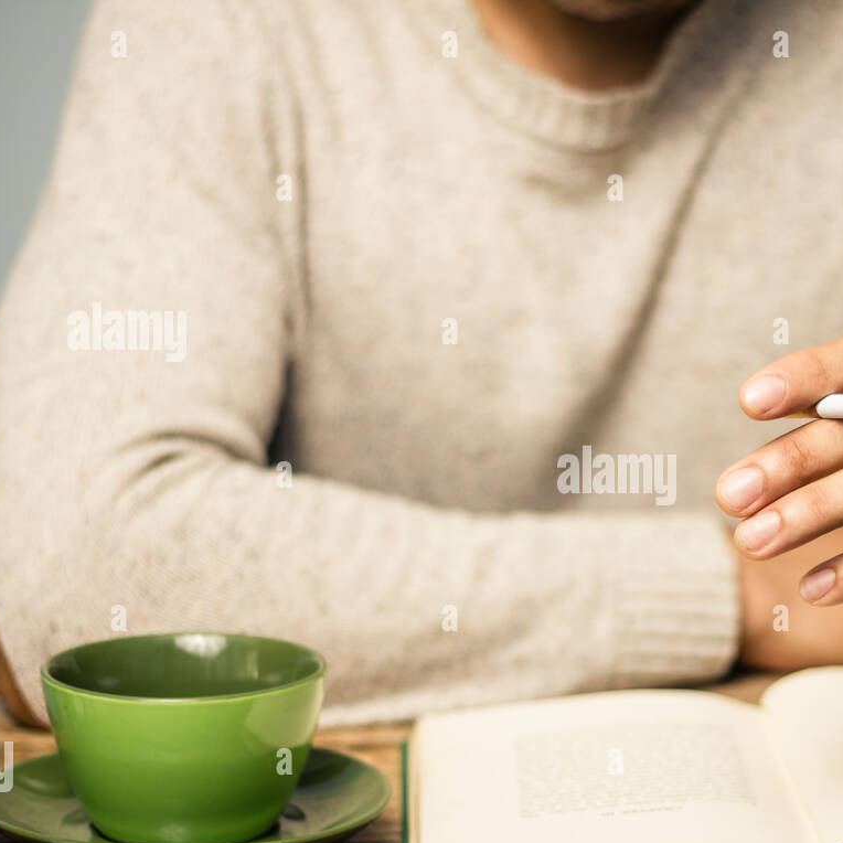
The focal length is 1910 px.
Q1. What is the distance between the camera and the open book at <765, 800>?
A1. about 0.679 metres

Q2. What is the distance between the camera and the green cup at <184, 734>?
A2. about 0.624 metres

